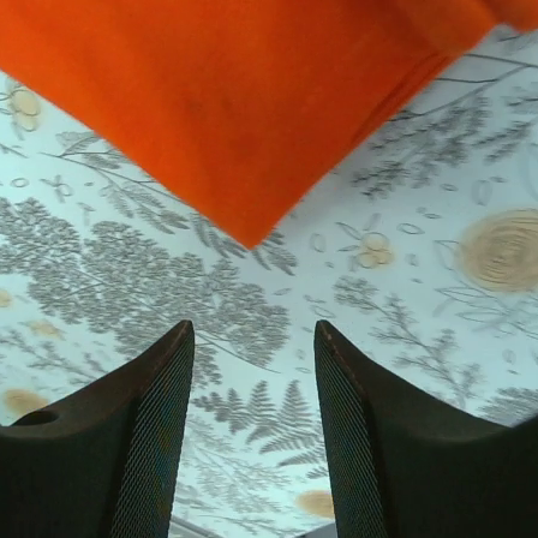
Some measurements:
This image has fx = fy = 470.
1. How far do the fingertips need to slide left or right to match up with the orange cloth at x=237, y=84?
0.2 inches to the left
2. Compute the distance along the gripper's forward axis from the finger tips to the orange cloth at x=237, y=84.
2.3 inches
